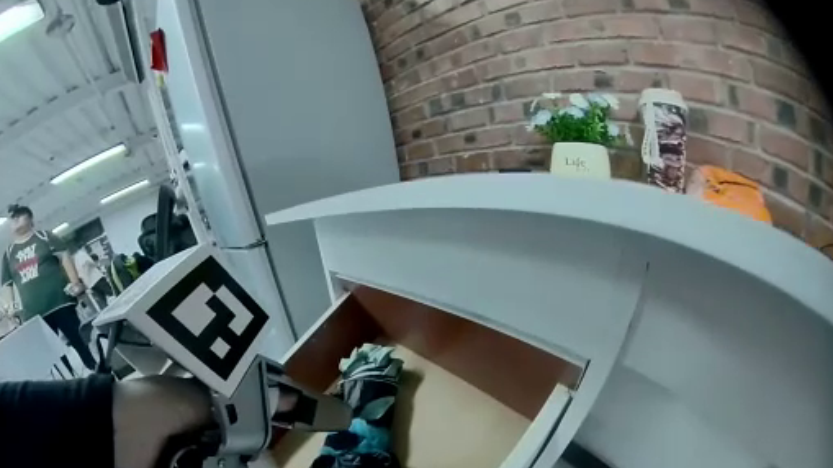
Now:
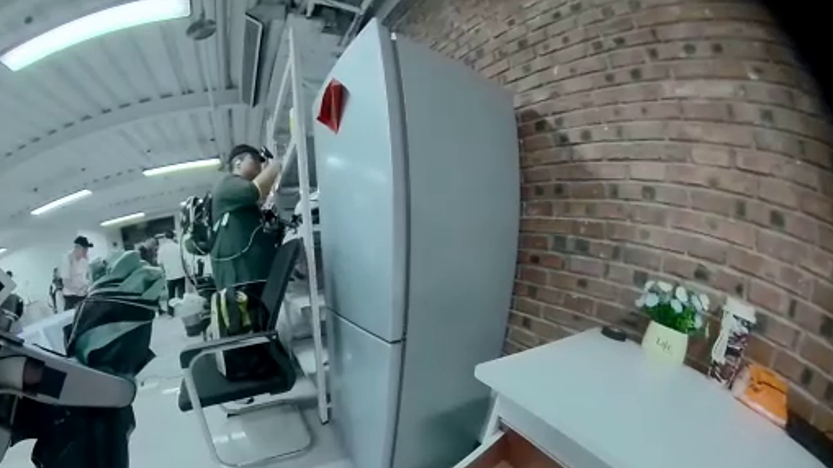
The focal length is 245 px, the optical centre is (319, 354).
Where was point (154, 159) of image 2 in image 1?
[60, 165]
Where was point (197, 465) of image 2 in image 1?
hidden
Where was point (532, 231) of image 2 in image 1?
[406, 106]
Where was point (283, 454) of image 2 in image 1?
hidden
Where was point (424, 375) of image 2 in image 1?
[309, 280]
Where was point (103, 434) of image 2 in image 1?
moved
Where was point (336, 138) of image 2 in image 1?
[171, 79]
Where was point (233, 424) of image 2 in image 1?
hidden
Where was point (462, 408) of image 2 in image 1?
hidden
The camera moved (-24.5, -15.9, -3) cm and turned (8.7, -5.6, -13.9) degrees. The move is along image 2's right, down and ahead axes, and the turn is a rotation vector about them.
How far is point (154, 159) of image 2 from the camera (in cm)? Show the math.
In image 1: (60, 165)
Lens distortion: too large to triangulate
Depth by eye ≈ 286.1 cm
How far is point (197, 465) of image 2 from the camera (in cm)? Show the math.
In image 1: hidden, so can't triangulate
Depth by eye ≈ 115.1 cm
